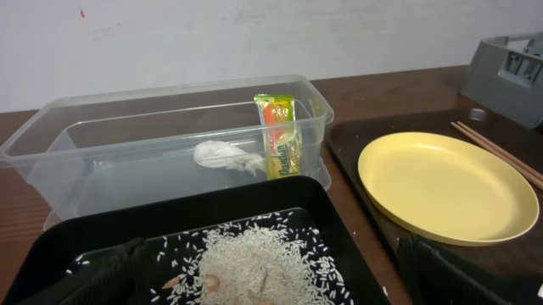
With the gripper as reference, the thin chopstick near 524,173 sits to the right.
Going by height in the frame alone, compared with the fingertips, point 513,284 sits lower.
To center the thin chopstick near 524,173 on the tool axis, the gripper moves 31.2 centimeters to the right and 10.0 centimeters down.
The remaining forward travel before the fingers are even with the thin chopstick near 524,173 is 22.4 centimeters.
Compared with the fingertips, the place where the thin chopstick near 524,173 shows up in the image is higher.
